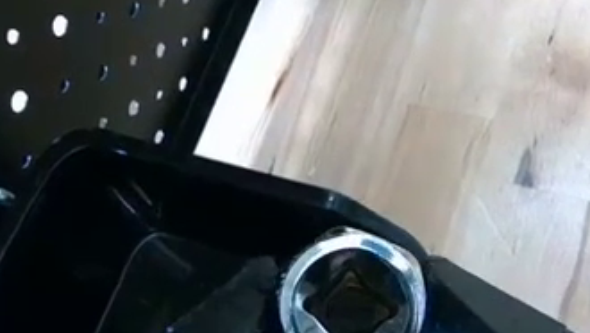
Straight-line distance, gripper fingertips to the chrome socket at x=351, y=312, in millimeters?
14 millimeters
